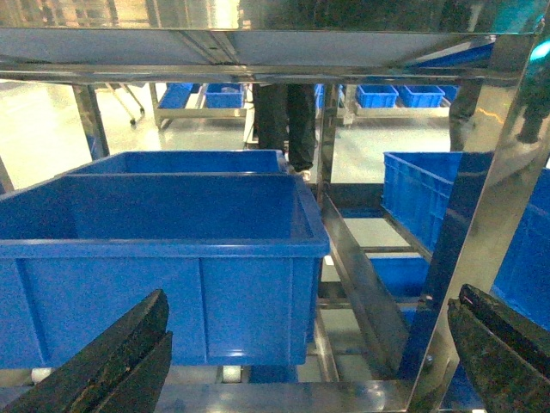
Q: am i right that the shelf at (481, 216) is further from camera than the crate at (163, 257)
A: no
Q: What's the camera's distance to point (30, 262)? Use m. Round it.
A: 0.36
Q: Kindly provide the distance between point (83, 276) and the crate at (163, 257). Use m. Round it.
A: 0.10
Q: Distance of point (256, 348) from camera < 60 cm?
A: yes
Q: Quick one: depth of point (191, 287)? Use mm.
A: 377
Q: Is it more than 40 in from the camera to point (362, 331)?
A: no
